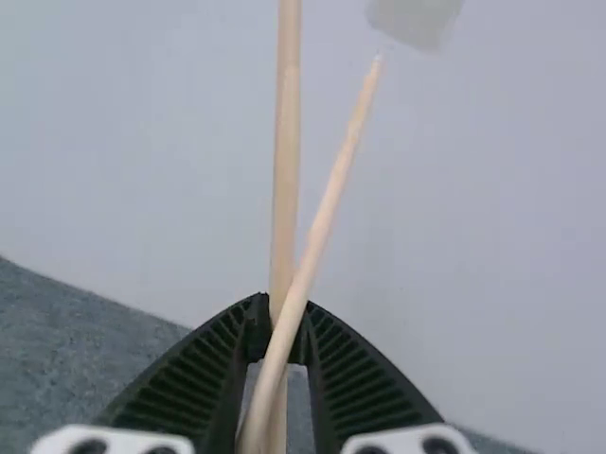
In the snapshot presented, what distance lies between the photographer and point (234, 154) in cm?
36.9

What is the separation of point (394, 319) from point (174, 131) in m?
0.269

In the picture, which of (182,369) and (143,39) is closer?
(182,369)

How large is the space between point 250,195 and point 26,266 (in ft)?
0.889

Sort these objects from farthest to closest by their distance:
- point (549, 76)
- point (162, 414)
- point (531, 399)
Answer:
point (531, 399) > point (549, 76) > point (162, 414)

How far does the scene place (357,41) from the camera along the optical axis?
33.4cm

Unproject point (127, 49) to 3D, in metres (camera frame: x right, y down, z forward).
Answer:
(-0.138, -0.140, 0.348)

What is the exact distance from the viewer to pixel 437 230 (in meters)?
0.376

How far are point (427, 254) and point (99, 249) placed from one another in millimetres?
321

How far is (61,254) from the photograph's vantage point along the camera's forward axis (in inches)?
17.66

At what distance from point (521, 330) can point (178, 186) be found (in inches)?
13.57

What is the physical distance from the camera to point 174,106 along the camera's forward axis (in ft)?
1.180

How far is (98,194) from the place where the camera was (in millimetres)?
411

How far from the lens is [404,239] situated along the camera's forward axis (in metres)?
0.385

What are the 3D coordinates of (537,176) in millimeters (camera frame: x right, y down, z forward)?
(191, -38, 347)

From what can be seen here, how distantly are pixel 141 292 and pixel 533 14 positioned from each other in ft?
1.390

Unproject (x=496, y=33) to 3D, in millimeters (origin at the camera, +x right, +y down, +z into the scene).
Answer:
(145, -139, 316)

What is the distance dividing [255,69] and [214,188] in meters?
0.110

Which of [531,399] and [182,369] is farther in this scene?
[531,399]

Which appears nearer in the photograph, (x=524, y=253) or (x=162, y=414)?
(x=162, y=414)

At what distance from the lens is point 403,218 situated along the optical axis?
37.7cm

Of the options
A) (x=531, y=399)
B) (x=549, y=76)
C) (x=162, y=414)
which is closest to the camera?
(x=162, y=414)

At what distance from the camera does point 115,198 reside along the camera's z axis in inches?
16.15
